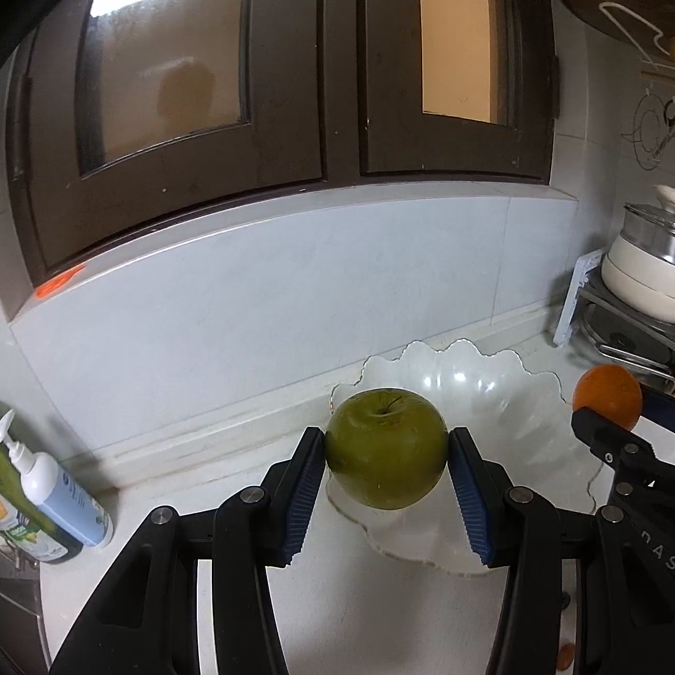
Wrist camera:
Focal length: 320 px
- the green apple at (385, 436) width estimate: 43 millimetres.
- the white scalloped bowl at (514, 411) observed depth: 362 millimetres.
